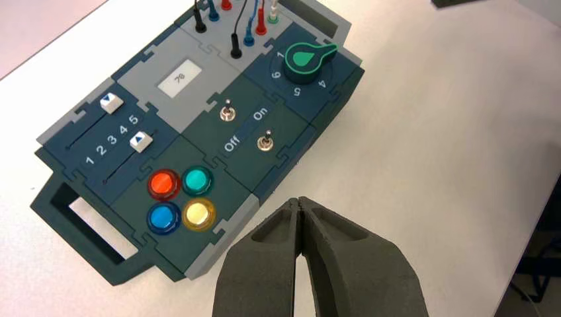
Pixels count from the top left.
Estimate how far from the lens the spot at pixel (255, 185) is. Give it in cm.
29.1 centimetres.
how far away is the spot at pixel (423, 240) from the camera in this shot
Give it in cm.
37.3 centimetres.
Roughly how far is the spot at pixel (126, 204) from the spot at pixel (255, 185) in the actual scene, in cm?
12.6 centimetres.
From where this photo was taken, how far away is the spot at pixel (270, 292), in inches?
2.7 inches.
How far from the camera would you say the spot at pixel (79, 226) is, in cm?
27.3 centimetres.
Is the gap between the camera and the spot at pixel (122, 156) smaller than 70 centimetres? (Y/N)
Y.
